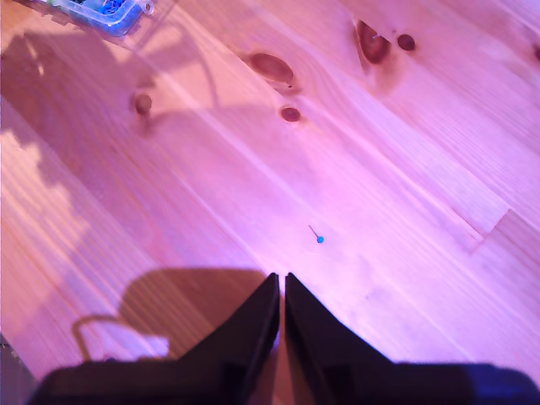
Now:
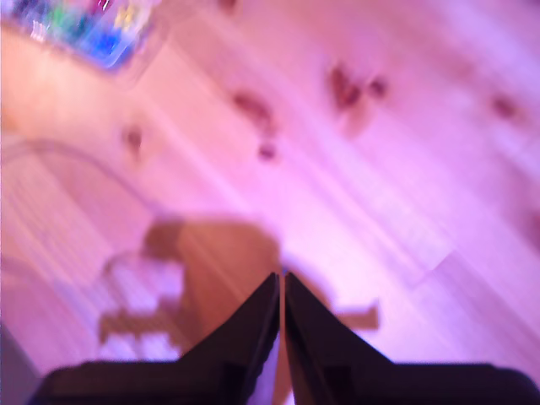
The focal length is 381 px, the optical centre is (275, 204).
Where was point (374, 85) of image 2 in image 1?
[404, 38]
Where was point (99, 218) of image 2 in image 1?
[105, 193]
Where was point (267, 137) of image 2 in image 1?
[290, 98]
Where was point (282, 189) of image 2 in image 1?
[310, 152]
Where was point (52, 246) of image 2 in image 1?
[52, 226]
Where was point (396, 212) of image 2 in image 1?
[442, 170]
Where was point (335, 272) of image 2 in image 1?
[379, 240]
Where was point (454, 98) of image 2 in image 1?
[489, 49]
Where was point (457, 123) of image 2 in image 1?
[496, 74]
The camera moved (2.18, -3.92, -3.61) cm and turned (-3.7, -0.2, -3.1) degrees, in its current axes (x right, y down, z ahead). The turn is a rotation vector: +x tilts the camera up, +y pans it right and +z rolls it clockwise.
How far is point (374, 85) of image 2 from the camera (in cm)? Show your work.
Same point in image 1: (404, 38)
Lens distortion: small
Corrected for the turn = (404, 38) rotated by (3.7, 0.2, 3.1) degrees = (419, 15)
Parallax in y = 15 - 85 = -70 px
Pixels from centre = 15 - 204 = -189 px
Depth = (focal length * move down - pixels from centre * move ahead) / parallax = (381 * (-3.92) - (-189) * (-3.61)) / (-70) = (-1493.52 - 682.29) / (-70) = -2175.81 / (-70) = 31.1 cm
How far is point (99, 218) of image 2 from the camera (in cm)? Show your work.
Same point in image 1: (105, 193)
Lens distortion: small
Corrected for the turn = (105, 193) rotated by (3.7, 0.2, 3.1) degrees = (107, 159)
Parallax in y = 159 - 218 = -59 px
Pixels from centre = 159 - 204 = -45 px
Depth = (focal length * move down - pixels from centre * move ahead) / parallax = (381 * (-3.92) - (-45) * (-3.61)) / (-59) = (-1493.52 - 162.45) / (-59) = -1655.97 / (-59) = 28.1 cm
